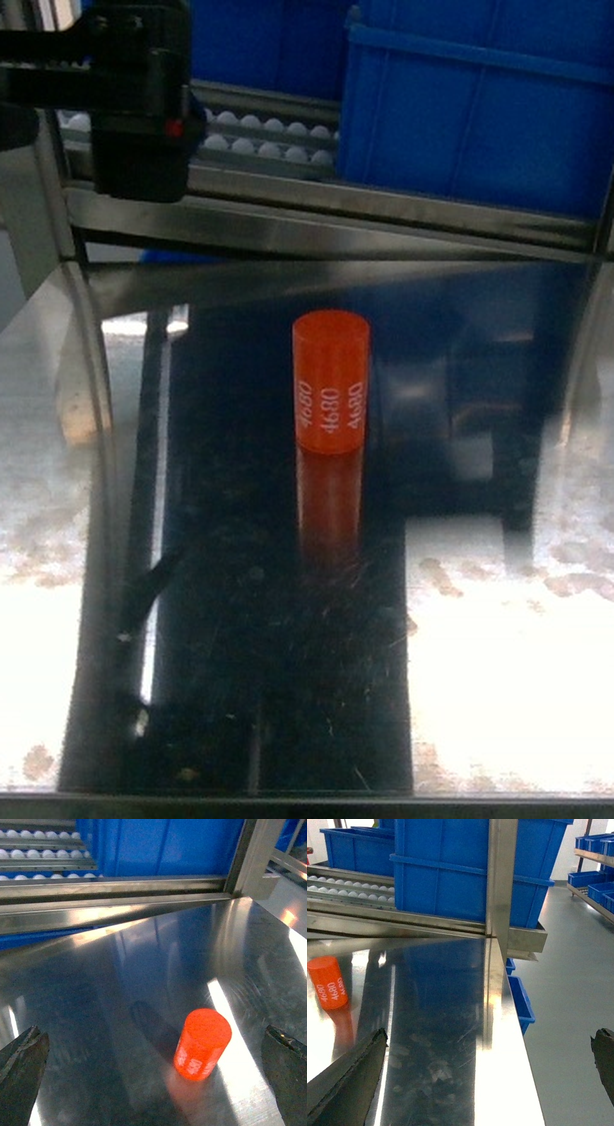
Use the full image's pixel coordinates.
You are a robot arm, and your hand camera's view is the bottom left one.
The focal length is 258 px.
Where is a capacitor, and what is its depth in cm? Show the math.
Position in the image: (201, 1042)
Opposite edges: (181, 1032), (219, 1056)
Size in the image = √((219 − 181)² + (1056 − 1032)²) = 45 px
Actual size ≈ 4.4 cm
Distance from the camera = focal length × actual size / size in the image = 258 × 4.4 / 45 = 25.2 cm
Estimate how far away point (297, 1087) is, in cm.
8.0
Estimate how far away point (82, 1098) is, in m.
0.286
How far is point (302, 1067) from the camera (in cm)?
7.8
